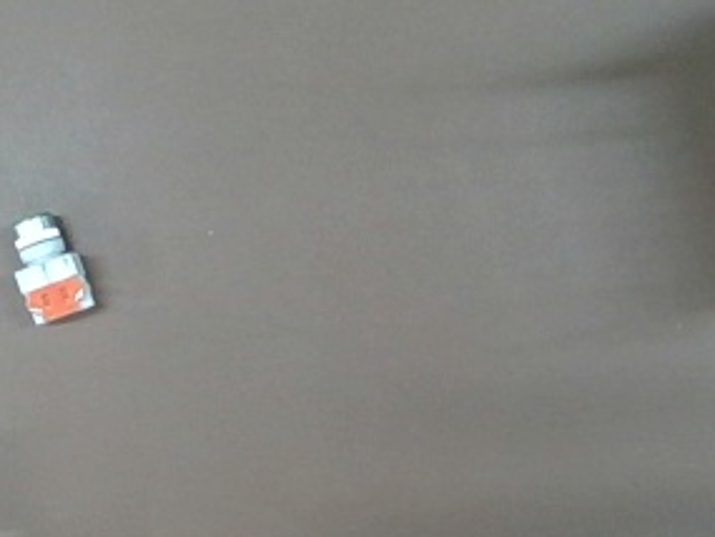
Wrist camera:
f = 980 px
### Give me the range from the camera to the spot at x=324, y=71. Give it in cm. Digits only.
62.3

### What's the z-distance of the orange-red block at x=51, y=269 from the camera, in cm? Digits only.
57.3

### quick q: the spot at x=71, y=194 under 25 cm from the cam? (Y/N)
N

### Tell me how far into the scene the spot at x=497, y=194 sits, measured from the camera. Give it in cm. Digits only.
63.5

